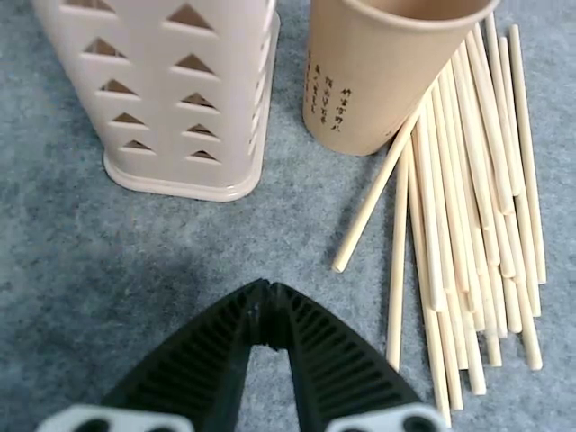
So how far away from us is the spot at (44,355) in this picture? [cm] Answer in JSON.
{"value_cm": 14.6}
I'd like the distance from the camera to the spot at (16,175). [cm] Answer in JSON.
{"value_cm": 17.5}
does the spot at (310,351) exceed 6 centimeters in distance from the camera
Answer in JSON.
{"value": true}
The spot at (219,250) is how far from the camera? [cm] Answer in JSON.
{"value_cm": 17.5}
